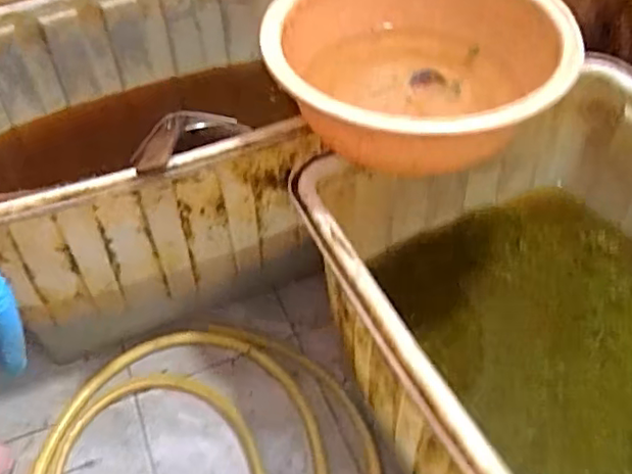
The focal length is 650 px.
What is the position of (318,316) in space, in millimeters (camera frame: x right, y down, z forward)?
(2, 144, 1211)

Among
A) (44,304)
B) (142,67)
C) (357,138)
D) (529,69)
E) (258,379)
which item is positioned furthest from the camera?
(142,67)

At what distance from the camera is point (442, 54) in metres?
0.933

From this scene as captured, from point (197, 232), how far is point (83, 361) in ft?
1.168

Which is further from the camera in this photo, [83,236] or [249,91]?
[249,91]

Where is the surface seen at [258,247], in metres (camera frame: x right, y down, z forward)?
(-0.094, 0.016, 1.044)

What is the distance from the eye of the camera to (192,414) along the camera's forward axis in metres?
1.096

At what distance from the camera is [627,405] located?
0.874 m

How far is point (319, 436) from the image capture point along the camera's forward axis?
105.2 centimetres

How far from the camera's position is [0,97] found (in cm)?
119.8

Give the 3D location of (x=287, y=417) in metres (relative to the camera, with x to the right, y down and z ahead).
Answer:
(-0.049, 0.294, 1.086)

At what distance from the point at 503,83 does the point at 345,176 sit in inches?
10.23

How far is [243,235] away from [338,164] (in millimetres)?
244

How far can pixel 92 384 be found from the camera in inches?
44.21

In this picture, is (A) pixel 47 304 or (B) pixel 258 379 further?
(B) pixel 258 379

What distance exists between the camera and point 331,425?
1.077m

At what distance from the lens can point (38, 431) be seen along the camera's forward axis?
42.00 inches

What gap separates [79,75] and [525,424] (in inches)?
39.58

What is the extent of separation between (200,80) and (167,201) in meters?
0.474

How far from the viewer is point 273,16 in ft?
2.564

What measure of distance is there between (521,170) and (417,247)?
0.828 ft

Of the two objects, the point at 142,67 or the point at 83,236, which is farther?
the point at 142,67

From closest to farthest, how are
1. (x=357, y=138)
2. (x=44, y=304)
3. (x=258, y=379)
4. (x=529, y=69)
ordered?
(x=357, y=138) < (x=529, y=69) < (x=44, y=304) < (x=258, y=379)
